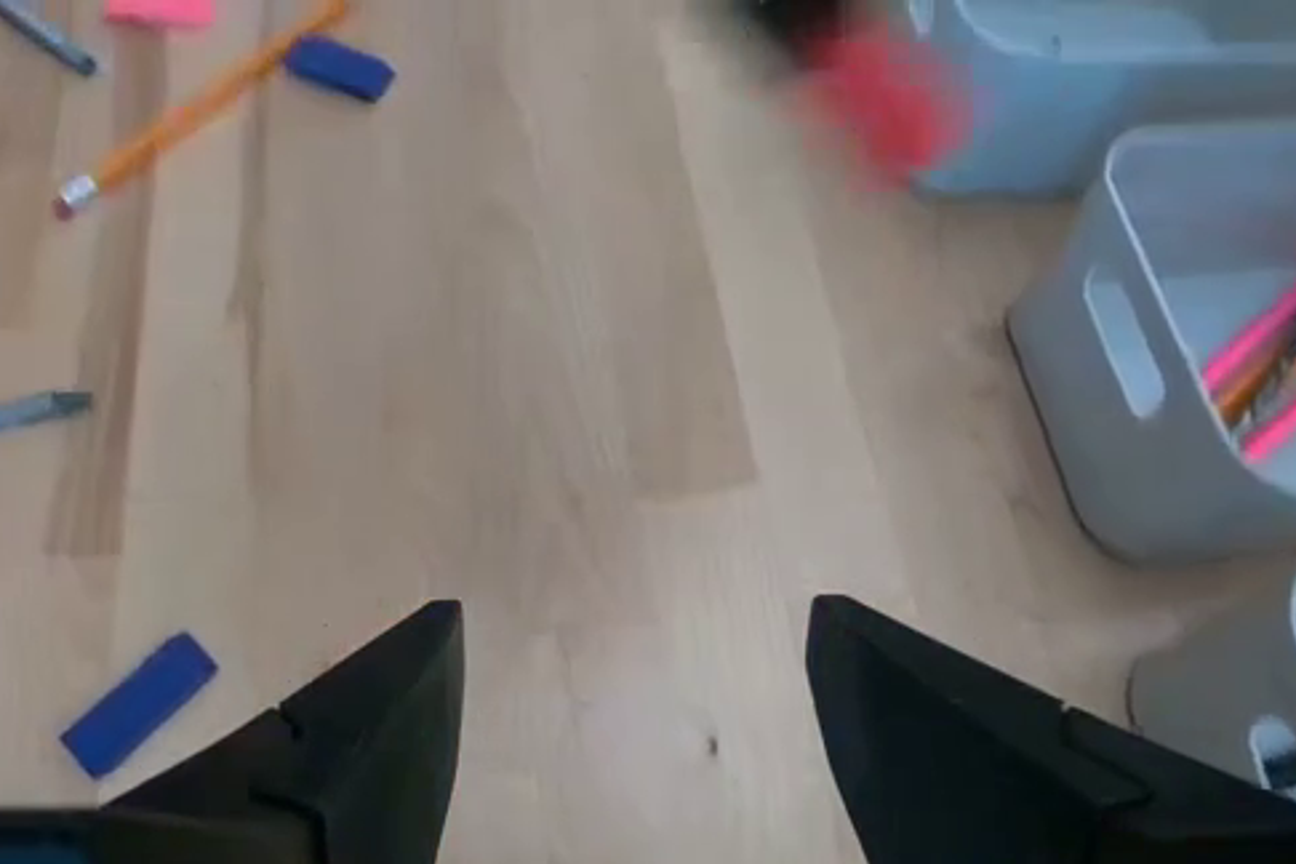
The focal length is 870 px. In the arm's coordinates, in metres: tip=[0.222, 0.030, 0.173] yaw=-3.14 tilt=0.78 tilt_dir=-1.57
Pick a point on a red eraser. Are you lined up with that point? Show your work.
Red eraser: at (886, 94)
Spot straight below the gripper: (581, 778)
Offset right in the picture ≈ 0.060 m
Offset up in the picture ≈ 0.120 m
Picture right, in the arm's axes = (cos(yaw), sin(yaw)) = (cos(-3.14), sin(-3.14)) = (-1.000, -0.002)
Picture up, in the arm's axes = (-sin(yaw), cos(yaw)) = (0.002, -1.000)
Move = offset right × picture right + offset up × picture up = 0.060 × (-1.000, -0.002) + 0.120 × (0.002, -1.000) = (-0.060, -0.120) m
New position = tip + move = (0.222, 0.030) + (-0.060, -0.120) = (0.162, -0.090) m
Length of the move = √((-0.060)² + (-0.120)²) = 0.134 m
Lined up (within 0.02 m)? 0.134 ≥ 0.02, so no
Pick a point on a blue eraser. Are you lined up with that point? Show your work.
Blue eraser: at (158, 689)
Spot straight below the gripper: (581, 778)
Offset right in the picture ≈ -0.140 m
Offset up in the picture ≈ 0.026 m
Picture right, in the arm's axes = (cos(yaw), sin(yaw)) = (cos(-3.14), sin(-3.14)) = (-1.000, -0.002)
Picture up, in the arm's axes = (-sin(yaw), cos(yaw)) = (0.002, -1.000)
Move = offset right × picture right + offset up × picture up = -0.140 × (-1.000, -0.002) + 0.026 × (0.002, -1.000) = (0.140, -0.026) m
New position = tip + move = (0.222, 0.030) + (0.140, -0.026) = (0.362, 0.004) m
Length of the move = √(0.140² + (-0.026)²) = 0.142 m
Lined up (within 0.02 m)? 0.142 ≥ 0.02, so no
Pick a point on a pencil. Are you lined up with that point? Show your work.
Pencil: at (182, 121)
Spot straight below the gripper: (581, 778)
Offset right in the picture ≈ -0.176 m
Offset up in the picture ≈ 0.277 m
Picture right, in the arm's axes = (cos(yaw), sin(yaw)) = (cos(-3.14), sin(-3.14)) = (-1.000, -0.002)
Picture up, in the arm's axes = (-sin(yaw), cos(yaw)) = (0.002, -1.000)
Move = offset right × picture right + offset up × picture up = -0.176 × (-1.000, -0.002) + 0.277 × (0.002, -1.000) = (0.177, -0.277) m
New position = tip + move = (0.222, 0.030) + (0.177, -0.277) = (0.399, -0.247) m
Length of the move = √(0.177² + (-0.277)²) = 0.329 m
Lined up (within 0.02 m)? 0.329 ≥ 0.02, so no
